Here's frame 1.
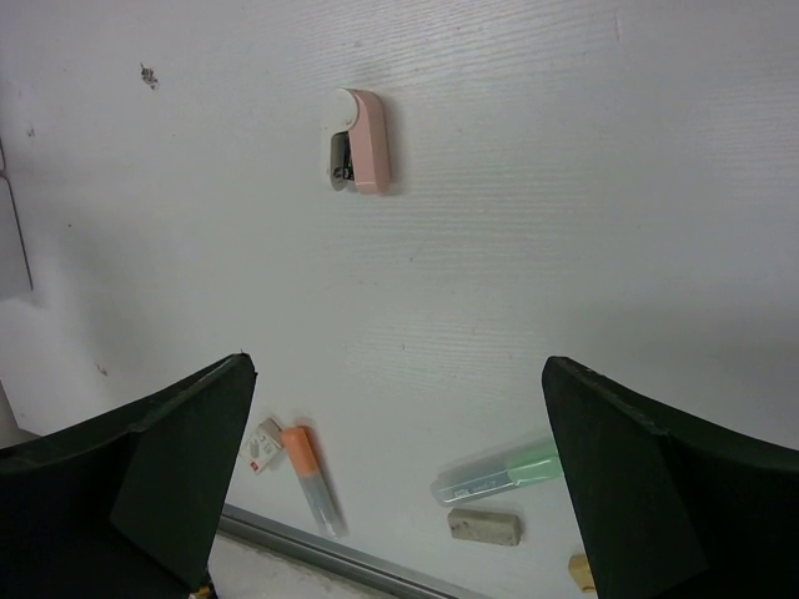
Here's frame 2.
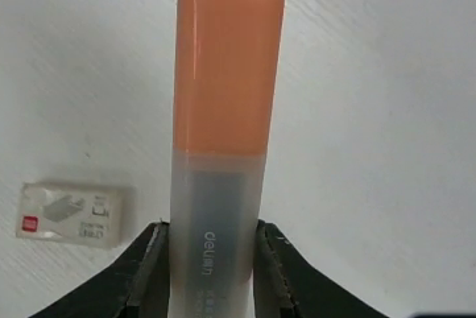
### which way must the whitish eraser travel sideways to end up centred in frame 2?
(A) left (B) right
(B)

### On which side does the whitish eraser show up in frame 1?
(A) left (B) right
(A)

